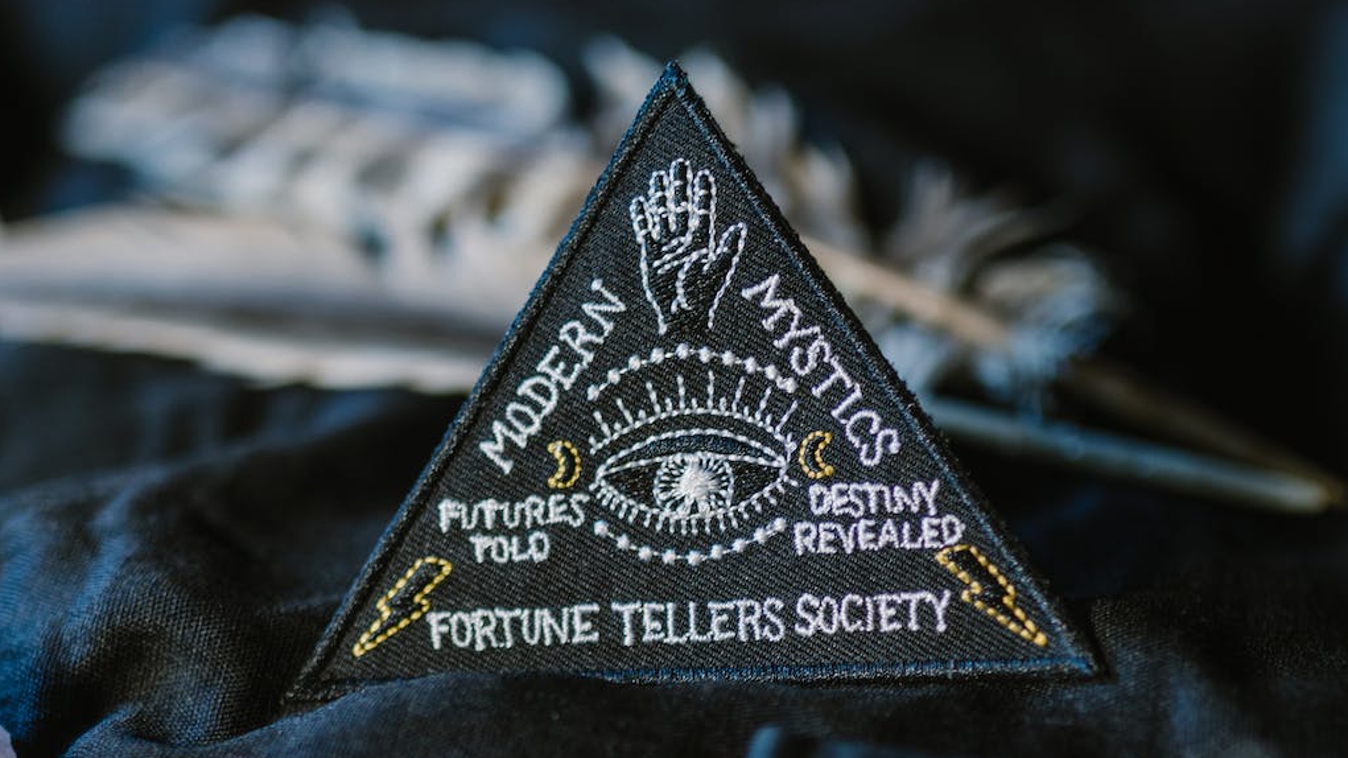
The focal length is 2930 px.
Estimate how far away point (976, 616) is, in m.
0.304
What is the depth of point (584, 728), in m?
0.292
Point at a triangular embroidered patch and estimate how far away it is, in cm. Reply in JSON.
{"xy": [693, 469], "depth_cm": 30.3}
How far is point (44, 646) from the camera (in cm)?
31.1
